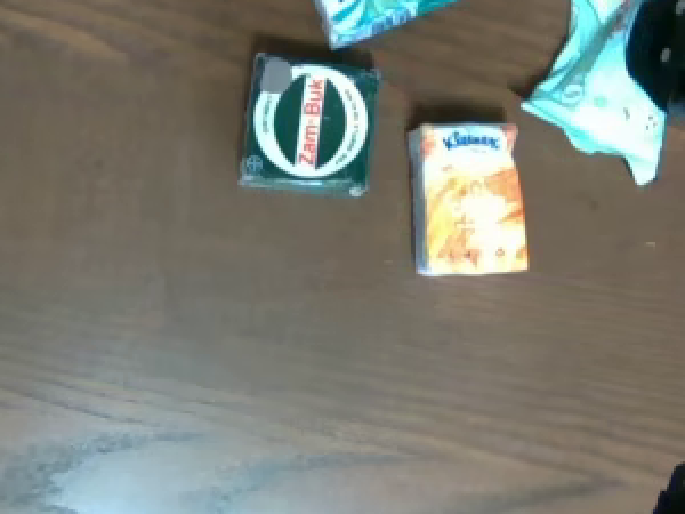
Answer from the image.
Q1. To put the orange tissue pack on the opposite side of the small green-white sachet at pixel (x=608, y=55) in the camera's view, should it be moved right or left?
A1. right

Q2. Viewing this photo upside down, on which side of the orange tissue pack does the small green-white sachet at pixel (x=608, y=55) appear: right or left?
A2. left

